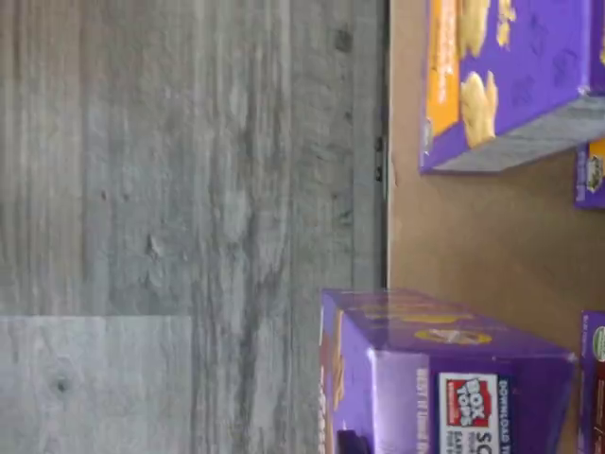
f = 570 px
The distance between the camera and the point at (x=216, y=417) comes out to 433 mm.
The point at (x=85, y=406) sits 427 mm from the camera.
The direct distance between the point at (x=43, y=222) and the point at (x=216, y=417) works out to 194 mm.
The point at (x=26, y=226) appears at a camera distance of 424 mm.
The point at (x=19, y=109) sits 424 mm from the camera.
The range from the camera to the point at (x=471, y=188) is 374 mm.
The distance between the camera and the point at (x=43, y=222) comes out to 425 mm.
